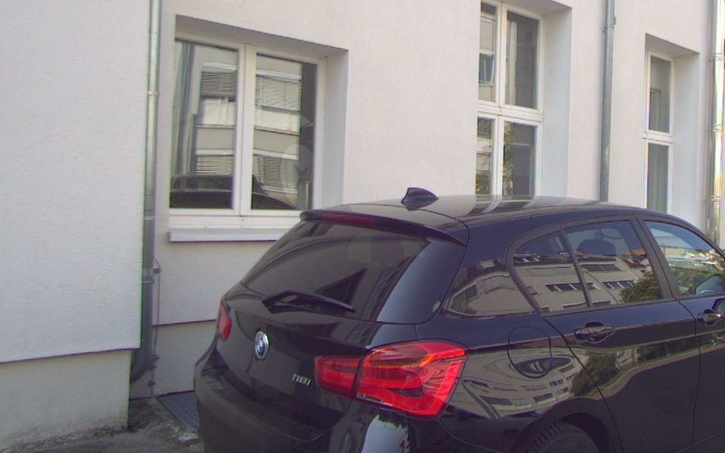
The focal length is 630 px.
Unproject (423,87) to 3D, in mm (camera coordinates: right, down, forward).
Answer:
(553, -1201, 5634)

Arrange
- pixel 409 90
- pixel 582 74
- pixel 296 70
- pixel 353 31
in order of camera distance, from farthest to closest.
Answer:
pixel 582 74 → pixel 296 70 → pixel 409 90 → pixel 353 31

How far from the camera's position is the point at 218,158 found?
504cm

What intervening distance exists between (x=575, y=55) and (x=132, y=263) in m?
4.96

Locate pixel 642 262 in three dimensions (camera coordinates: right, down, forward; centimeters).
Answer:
(135, 17, 289)

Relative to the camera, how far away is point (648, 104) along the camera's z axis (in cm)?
867

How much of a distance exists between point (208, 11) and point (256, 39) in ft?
2.05

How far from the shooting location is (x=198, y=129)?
9.01 meters

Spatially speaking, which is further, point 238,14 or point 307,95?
point 307,95

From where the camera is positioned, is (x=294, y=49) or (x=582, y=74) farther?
(x=582, y=74)

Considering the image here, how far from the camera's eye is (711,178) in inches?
318

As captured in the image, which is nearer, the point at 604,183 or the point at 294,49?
the point at 294,49

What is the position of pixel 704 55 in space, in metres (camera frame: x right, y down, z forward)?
(4.82, -2.32, 8.22)

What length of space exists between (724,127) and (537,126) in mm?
3715

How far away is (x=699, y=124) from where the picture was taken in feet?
27.0

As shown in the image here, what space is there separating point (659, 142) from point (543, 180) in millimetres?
2913

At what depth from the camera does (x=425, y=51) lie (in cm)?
561

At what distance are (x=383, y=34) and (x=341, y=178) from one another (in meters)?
1.24

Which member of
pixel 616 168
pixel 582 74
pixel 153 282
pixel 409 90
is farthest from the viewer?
pixel 616 168

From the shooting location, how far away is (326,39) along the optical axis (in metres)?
5.07

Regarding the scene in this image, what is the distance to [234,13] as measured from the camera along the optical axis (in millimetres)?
4725

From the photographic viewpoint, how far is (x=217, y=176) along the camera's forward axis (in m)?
5.09

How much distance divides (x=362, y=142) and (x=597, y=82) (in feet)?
10.7
